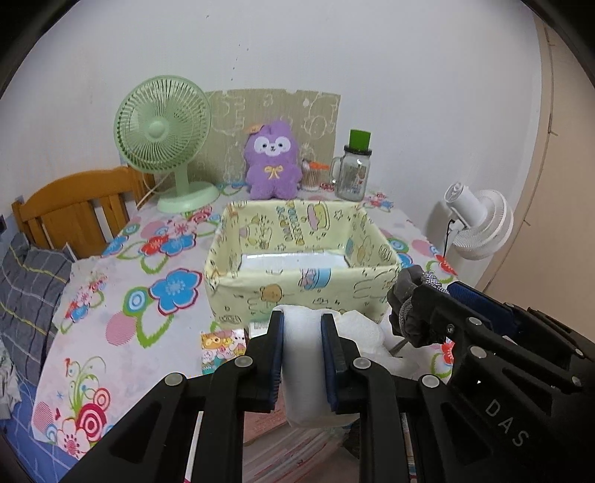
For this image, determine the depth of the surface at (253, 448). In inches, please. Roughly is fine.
6 inches
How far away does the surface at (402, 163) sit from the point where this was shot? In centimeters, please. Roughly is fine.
67 centimeters
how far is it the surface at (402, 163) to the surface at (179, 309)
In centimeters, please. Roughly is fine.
75 centimeters
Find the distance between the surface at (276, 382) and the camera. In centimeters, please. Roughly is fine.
8 centimeters
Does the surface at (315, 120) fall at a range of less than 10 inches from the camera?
no
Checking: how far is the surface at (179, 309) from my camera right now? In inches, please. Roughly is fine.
11 inches
